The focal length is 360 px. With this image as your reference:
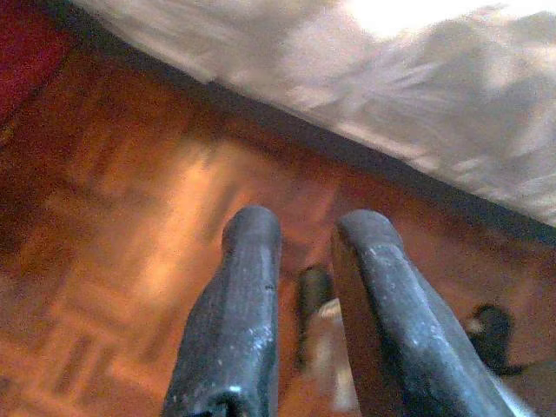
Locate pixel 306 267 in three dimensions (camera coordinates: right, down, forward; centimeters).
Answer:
(5.5, 11.0, 67.6)

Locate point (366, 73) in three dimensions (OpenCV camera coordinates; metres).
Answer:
(0.081, -0.125, 0.319)

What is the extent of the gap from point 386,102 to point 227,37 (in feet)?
0.57

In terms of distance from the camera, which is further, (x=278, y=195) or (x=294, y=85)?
(x=278, y=195)

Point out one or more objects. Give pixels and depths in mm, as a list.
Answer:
- parquet floor (113, 217): 713 mm

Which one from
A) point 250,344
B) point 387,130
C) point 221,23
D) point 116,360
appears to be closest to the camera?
point 250,344

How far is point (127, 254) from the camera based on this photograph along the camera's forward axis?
2.293ft

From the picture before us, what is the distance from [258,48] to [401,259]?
333 millimetres

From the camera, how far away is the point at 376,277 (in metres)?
0.07

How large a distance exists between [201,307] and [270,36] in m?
0.32

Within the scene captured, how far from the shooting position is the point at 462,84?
0.30 meters

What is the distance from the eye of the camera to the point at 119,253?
70.1 cm

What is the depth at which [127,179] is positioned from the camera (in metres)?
0.72

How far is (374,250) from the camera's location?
0.07 meters

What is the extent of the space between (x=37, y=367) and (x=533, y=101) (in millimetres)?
882

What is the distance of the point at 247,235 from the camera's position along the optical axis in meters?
0.08

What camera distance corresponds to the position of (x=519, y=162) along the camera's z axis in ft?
1.14

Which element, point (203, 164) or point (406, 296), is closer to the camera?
point (406, 296)
